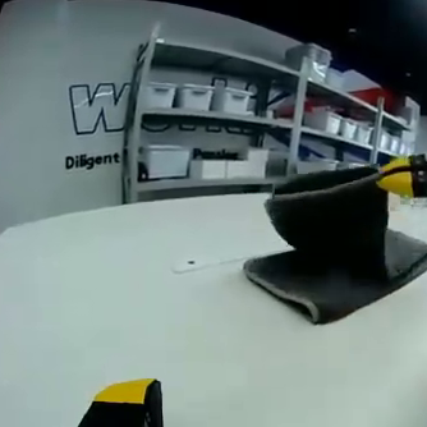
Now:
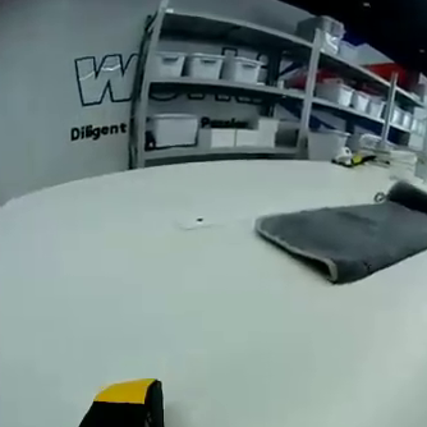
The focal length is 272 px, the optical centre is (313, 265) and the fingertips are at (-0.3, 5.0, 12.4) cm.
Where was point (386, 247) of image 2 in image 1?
[365, 287]
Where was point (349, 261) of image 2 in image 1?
[330, 303]
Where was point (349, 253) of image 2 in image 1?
[330, 295]
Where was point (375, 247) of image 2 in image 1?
[354, 288]
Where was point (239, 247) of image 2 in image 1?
[227, 289]
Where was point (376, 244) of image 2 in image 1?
[356, 285]
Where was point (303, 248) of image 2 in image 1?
[288, 291]
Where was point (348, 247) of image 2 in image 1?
[329, 289]
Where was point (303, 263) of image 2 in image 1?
[288, 306]
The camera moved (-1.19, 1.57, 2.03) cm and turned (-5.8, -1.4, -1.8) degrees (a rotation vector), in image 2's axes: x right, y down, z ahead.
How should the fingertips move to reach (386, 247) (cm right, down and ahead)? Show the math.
Same point in image 1: (365, 287)
Lens distortion: too large to triangulate
Estimated depth ≈ 33.7 cm
Right of the camera ≈ 9.3 cm
Down from the camera ≈ -2.3 cm
Offset = (right, down, depth) − fingertips = (9.3, -2.3, 33.7) − (-0.3, 5.0, 12.4) = (9.6, -7.3, 21.3) cm
Would closing now pinch that exact spot? no
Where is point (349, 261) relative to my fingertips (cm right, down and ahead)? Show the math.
Same point in image 1: (330, 303)
Lens distortion: small
Corrected for the turn = (330, 303) rotated by (5.8, 1.4, 1.8) degrees = (336, 276)
Shift in y = 276 − 261 = 15 px
Pixels from centre = 276 − 265 = 11 px
Depth = (focal length × move down − pixels from centre × move ahead) ÷ shift = (272 × 1.57 − 11 × 2.03) ÷ 15 = (427.04 − 22.33) ÷ 15 = 404.71 ÷ 15 = 27.0 cm
Right of the camera = (x − centre x) × depth ÷ focal length = (349 − 313) × 27.0 ÷ 272 = 3.6 cm
Down from the camera = (y − centre y) × depth ÷ focal length = (261 − 265) × 27.0 ÷ 272 = -0.4 cm
Offset = (right, down, depth) − fingertips = (3.6, -0.4, 27.0) − (-0.3, 5.0, 12.4) = (3.9, -5.4, 14.6) cm
Would closing now pinch that exact spot? no
